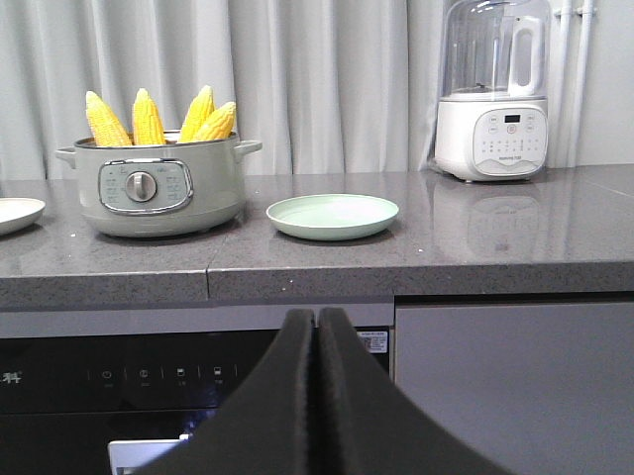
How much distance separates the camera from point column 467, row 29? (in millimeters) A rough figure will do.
1052 mm
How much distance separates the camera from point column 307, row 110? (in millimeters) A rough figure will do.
1178 mm
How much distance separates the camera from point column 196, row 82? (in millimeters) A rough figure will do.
1151 mm
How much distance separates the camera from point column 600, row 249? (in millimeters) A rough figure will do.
622 mm
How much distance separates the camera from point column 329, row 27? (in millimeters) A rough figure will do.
1100 mm
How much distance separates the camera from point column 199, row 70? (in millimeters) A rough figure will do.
1137 mm
